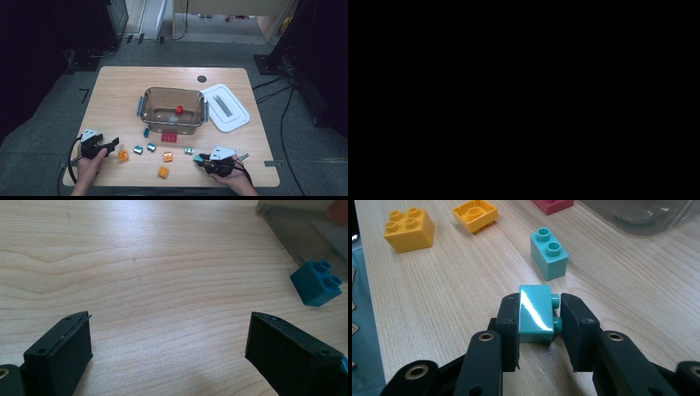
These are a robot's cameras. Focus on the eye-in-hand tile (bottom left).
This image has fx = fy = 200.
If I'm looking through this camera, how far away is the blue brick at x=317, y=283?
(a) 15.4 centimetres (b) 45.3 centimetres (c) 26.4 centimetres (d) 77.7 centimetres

a

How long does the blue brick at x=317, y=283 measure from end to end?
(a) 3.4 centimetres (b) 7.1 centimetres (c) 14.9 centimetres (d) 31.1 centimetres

a

